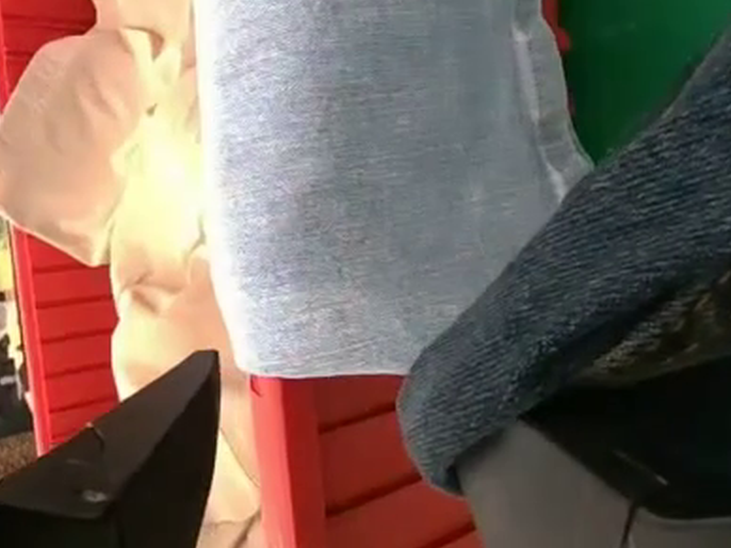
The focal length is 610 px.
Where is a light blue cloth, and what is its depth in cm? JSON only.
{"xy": [394, 157], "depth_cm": 17.8}
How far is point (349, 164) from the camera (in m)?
0.176
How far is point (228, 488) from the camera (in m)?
0.412
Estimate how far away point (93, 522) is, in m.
0.049
